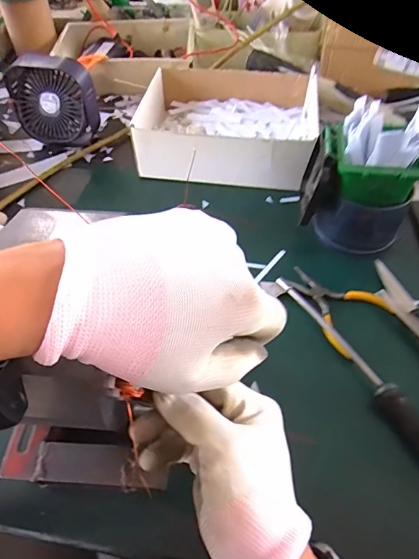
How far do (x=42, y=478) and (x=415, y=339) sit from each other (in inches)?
14.25

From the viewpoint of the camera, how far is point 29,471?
332 mm

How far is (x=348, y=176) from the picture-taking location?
1.384 ft

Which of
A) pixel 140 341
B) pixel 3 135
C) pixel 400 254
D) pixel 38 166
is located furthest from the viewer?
pixel 3 135

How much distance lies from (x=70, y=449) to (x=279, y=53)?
0.706 meters

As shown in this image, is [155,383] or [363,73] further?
[363,73]

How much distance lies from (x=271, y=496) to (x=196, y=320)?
4.80 inches

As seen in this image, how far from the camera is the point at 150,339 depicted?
0.193 m

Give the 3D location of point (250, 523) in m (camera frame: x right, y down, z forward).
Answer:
(0.022, 0.132, 0.227)

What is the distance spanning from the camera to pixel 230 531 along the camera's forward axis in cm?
23.0

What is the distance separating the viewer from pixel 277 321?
22.9cm

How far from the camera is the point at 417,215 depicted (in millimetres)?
526

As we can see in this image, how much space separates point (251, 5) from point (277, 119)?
315 mm

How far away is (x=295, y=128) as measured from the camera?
61.1cm

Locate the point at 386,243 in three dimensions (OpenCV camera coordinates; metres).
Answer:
(0.206, -0.042, 0.486)

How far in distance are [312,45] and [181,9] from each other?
0.284 m

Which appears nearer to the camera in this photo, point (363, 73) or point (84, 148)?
point (84, 148)

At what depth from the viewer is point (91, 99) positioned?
606 millimetres

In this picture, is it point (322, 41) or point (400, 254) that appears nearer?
point (400, 254)

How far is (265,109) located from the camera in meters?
0.632

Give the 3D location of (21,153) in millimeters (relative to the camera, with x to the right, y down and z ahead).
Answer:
(-282, -190, 626)

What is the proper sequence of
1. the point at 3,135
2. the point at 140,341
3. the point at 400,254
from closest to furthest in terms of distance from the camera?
1. the point at 140,341
2. the point at 400,254
3. the point at 3,135

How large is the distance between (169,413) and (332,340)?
22.2 cm
